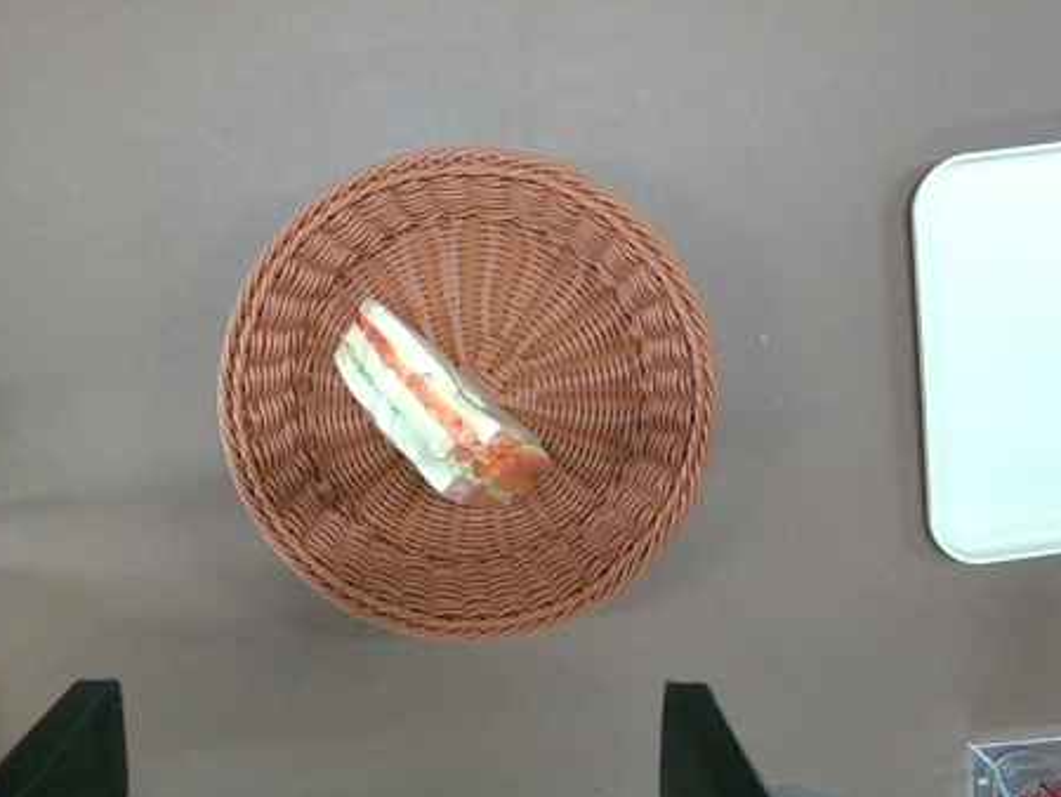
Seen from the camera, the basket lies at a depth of 22.4 inches.
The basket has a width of 11.6 inches.
